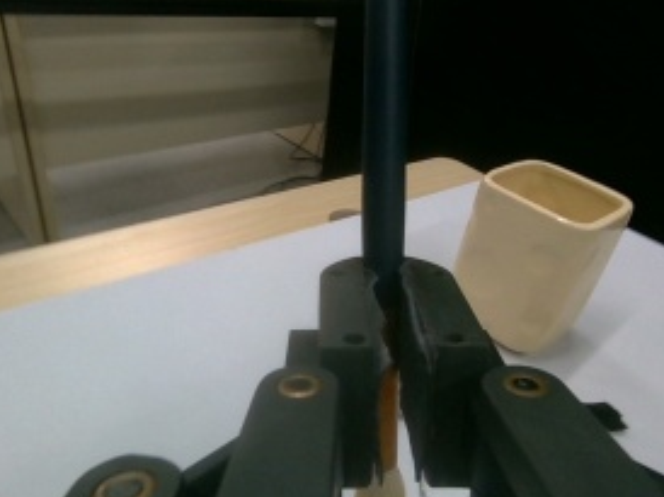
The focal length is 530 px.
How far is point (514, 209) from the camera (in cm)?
32.6
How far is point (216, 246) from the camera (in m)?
0.471
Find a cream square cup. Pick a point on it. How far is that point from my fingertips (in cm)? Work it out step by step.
Where the fingertips would meet: at (380, 299), depth ~ 11.2 cm
Cream square cup: at (548, 221), depth ~ 31.3 cm
Ahead = object depth - fingertip depth = 31.3 - 11.2 = 20.1 cm
Right of the fingertips ~ 12.0 cm
Down from the fingertips ~ -3.5 cm
Distance = sqrt(ahead**2 + right**2 + down**2) = sqrt(20.1**2 + 12.0**2 + (-3.5)**2) = 23.7 cm
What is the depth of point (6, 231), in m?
1.454
